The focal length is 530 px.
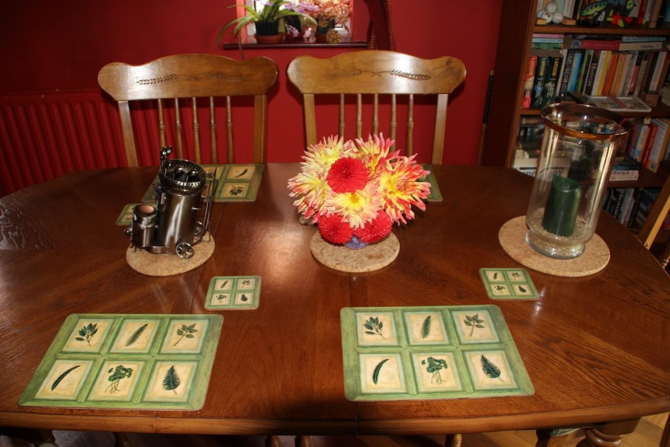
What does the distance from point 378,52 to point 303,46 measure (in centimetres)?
79

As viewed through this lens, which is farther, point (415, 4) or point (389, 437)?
point (415, 4)

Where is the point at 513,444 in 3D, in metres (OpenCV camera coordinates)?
(0.55, 0.69, 1.66)

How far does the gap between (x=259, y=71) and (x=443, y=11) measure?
3.61 ft

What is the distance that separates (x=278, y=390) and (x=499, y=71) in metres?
1.96

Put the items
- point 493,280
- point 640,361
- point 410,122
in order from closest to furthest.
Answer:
point 640,361 → point 493,280 → point 410,122

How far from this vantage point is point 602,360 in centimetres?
92

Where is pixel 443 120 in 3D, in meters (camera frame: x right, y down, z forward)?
(0.34, -0.32, 1.66)

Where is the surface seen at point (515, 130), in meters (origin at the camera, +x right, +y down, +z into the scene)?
(0.78, -0.40, 2.32)

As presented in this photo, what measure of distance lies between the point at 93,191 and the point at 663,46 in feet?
7.53

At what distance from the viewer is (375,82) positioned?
163cm

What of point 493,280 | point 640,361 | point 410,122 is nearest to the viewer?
point 640,361

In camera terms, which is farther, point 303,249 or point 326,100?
point 326,100

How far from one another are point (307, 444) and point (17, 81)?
2.07 meters

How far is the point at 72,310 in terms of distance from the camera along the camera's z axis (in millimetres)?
1058

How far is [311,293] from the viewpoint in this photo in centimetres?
109

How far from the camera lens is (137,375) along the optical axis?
3.00 ft

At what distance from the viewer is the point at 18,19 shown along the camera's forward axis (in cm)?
225

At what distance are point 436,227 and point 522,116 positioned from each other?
129 centimetres

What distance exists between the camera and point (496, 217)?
1.34 meters

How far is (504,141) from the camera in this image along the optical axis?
2.38 metres

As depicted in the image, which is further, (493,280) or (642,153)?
(642,153)

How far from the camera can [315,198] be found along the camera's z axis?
3.54ft
